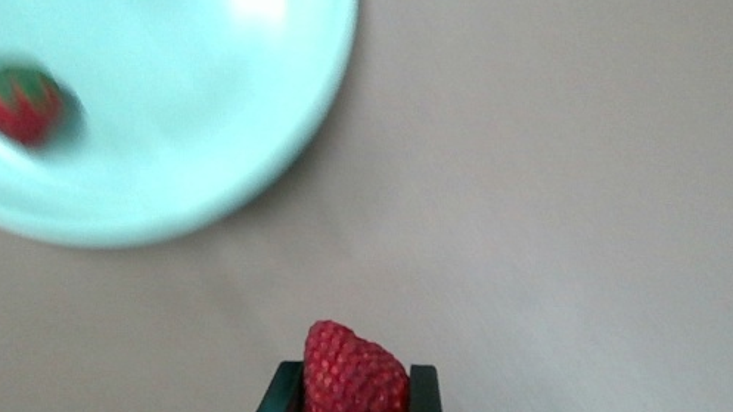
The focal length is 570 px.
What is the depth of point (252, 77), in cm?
23.2
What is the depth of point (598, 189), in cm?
25.0
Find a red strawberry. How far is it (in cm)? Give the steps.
Position in the image: (356, 384)
Edge pixels: (306, 397), (407, 397)
Span in the image = 407 - 306 = 101 px
Physical span ≈ 2.6 cm
Distance = focal length · physical span / span in the image = 570 · 2.6 / 101 = 14.7 cm
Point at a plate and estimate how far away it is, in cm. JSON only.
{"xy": [199, 42], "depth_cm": 23.2}
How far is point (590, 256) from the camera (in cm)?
25.3
